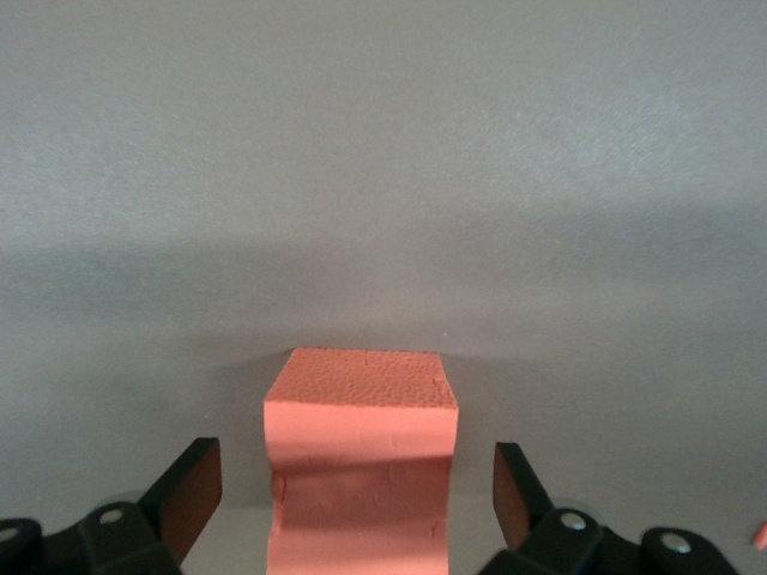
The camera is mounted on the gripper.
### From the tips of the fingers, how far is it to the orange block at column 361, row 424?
35 millimeters

